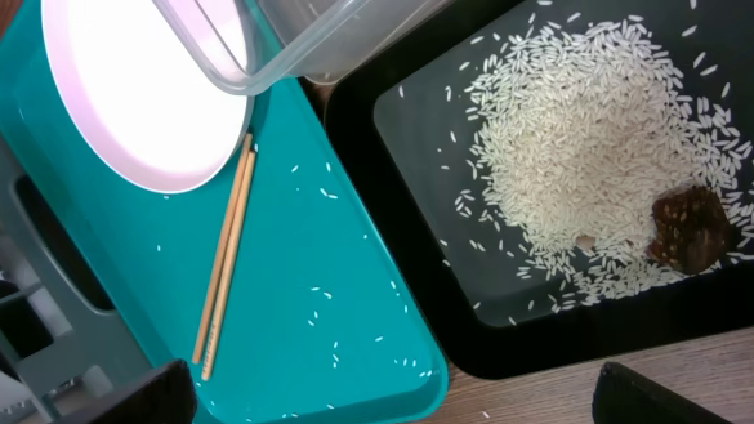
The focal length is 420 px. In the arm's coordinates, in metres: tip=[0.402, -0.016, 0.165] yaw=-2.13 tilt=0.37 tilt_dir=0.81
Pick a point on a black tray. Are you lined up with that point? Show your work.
Black tray: pixel (735, 298)
Going straight down, the gripper lands at: (496, 196)
Offset right in the picture ≈ 0.122 m
Offset up in the picture ≈ -0.039 m
Picture right, in the arm's axes = (cos(yaw), sin(yaw)) = (cos(-2.13), sin(-2.13)) = (-0.531, -0.848)
Picture up, in the arm's axes = (-sin(yaw), cos(yaw)) = (0.848, -0.531)
Move = offset right · picture right + offset up · picture up = 0.122 · (-0.531, -0.848) + (-0.039) · (0.848, -0.531) = (-0.098, -0.083) m
Goal = tip + move = (0.402, -0.016) + (-0.098, -0.083) = (0.304, -0.099) m
Distance to move = √((-0.098)² + (-0.083)²) = 0.128 m
Lined up (within 0.02 m)? 0.128 ≥ 0.02, so no
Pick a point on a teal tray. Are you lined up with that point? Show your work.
Teal tray: pixel (280, 397)
Going straight down, the gripper lands at: (496, 196)
Offset right in the picture ≈ -0.174 m
Offset up in the picture ≈ -0.205 m
Picture right, in the arm's axes = (cos(yaw), sin(yaw)) = (cos(-2.13), sin(-2.13)) = (-0.531, -0.848)
Picture up, in the arm's axes = (-sin(yaw), cos(yaw)) = (0.848, -0.531)
Move = offset right · picture right + offset up · picture up = -0.174 · (-0.531, -0.848) + (-0.205) · (0.848, -0.531) = (-0.081, 0.256) m
Goal = tip + move = (0.402, -0.016) + (-0.081, 0.256) = (0.321, 0.240) m
Distance to move = √((-0.081)² + 0.256²) = 0.269 m
Lined up (within 0.02 m)? 0.269 ≥ 0.02, so no
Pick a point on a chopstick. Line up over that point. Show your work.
Chopstick: pixel (248, 137)
Going straight down, the gripper lands at: (496, 196)
Offset right in the picture ≈ -0.172 m
Offset up in the picture ≈ 0.026 m
Picture right, in the arm's axes = (cos(yaw), sin(yaw)) = (cos(-2.13), sin(-2.13)) = (-0.531, -0.848)
Picture up, in the arm's axes = (-sin(yaw), cos(yaw)) = (0.848, -0.531)
Move = offset right · picture right + offset up · picture up = -0.172 · (-0.531, -0.848) + 0.026 · (0.848, -0.531) = (0.113, 0.132) m
Goal = tip + move = (0.402, -0.016) + (0.113, 0.132) = (0.515, 0.116) m
Distance to move = √(0.113² + 0.132²) = 0.174 m
Lined up before moving (within 0.02 m)? 0.174 ≥ 0.02, so no
